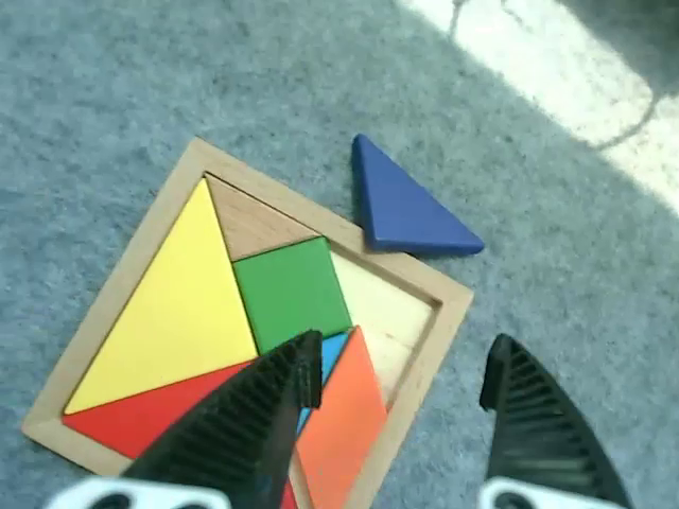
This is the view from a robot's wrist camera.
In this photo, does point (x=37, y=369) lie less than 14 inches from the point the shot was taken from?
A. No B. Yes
B. Yes
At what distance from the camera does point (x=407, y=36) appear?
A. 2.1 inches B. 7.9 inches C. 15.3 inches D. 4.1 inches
B. 7.9 inches
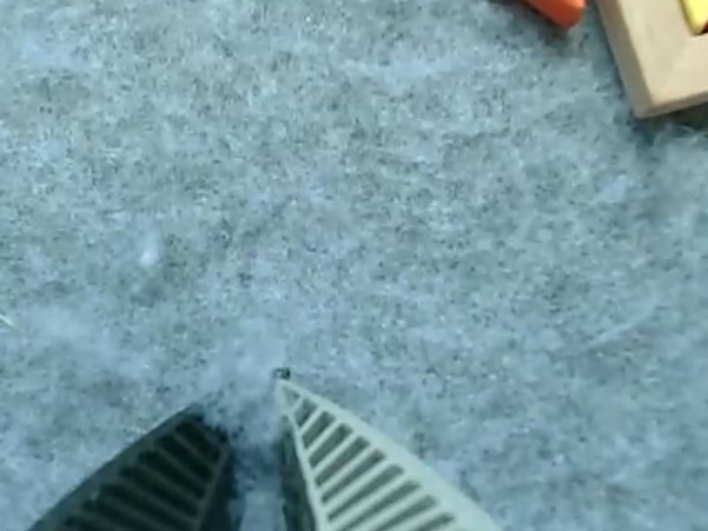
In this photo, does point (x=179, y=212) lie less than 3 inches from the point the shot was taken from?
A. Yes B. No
B. No
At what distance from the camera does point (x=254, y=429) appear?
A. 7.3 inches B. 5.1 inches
B. 5.1 inches
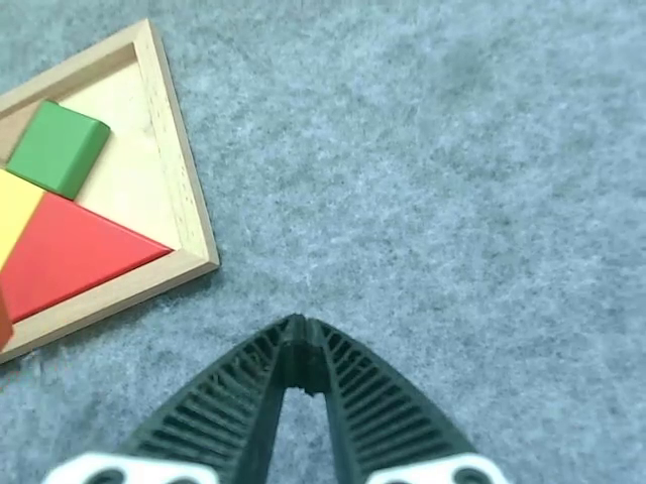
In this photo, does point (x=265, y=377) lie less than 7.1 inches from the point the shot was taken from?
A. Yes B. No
A. Yes
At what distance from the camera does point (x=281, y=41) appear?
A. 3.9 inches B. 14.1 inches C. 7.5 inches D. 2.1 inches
C. 7.5 inches
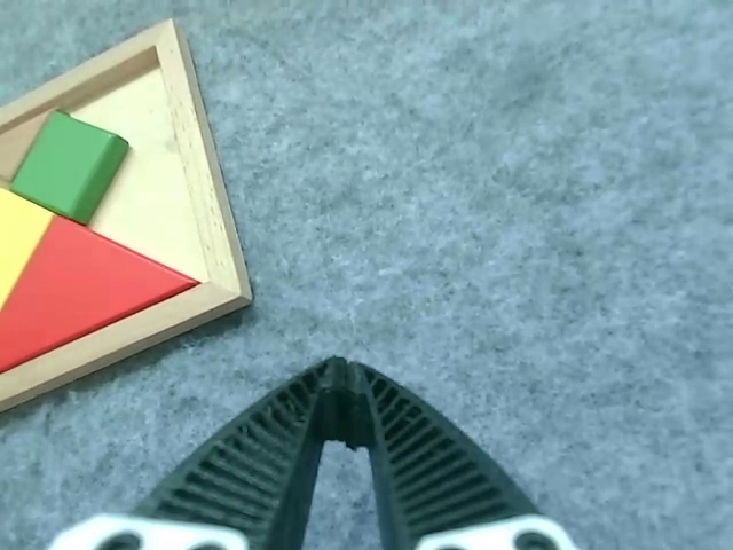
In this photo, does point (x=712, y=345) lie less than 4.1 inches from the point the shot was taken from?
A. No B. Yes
A. No
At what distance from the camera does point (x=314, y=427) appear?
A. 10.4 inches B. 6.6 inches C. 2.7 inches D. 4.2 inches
D. 4.2 inches
